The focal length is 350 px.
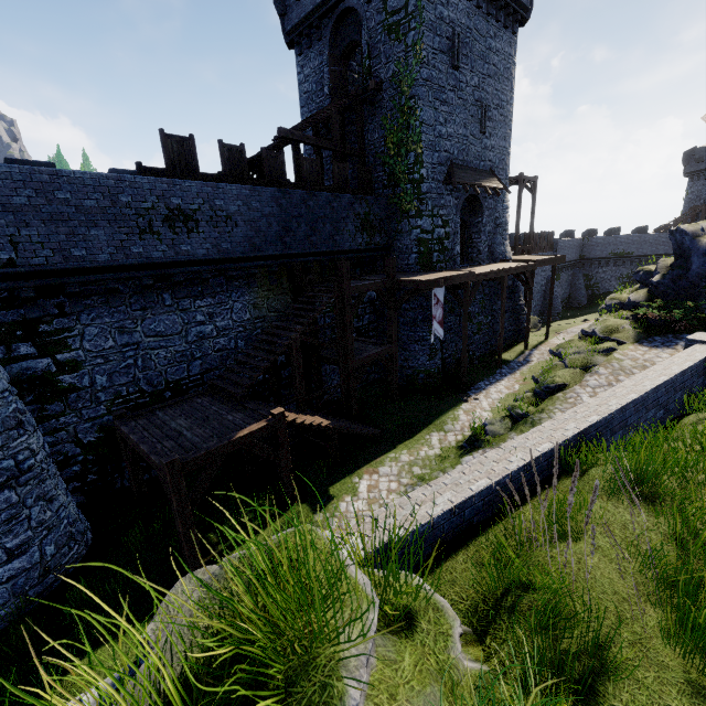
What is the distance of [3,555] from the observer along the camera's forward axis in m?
7.84

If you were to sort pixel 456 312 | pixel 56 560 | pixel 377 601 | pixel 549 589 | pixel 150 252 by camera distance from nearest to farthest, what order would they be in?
pixel 377 601 → pixel 549 589 → pixel 56 560 → pixel 150 252 → pixel 456 312

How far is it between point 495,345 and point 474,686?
23812 millimetres

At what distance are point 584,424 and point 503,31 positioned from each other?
24876 millimetres

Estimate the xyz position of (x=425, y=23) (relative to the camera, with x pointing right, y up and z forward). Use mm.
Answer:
(3317, 15114, 16203)

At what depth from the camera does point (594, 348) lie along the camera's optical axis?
52.7 feet

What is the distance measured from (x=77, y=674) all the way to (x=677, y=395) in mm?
14012

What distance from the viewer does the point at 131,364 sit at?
468 inches

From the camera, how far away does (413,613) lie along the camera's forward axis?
2842mm

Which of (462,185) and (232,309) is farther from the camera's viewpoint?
(462,185)

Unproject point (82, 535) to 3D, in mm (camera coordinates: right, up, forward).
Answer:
(-7372, -4970, 9609)

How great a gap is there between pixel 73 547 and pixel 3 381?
15.2 feet

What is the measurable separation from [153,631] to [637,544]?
15.1 ft

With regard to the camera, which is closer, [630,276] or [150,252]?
[150,252]

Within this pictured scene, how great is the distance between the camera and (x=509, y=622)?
309 cm

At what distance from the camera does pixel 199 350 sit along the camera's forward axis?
13.5 meters

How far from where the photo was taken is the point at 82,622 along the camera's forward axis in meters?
7.70

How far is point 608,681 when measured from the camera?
2525mm

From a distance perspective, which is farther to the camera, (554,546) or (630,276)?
(630,276)

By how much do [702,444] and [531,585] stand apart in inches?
168

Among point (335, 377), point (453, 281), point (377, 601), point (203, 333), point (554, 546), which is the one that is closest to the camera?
point (377, 601)

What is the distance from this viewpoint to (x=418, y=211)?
1842 centimetres

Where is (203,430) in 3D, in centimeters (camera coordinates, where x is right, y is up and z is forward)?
(-408, -212, 963)
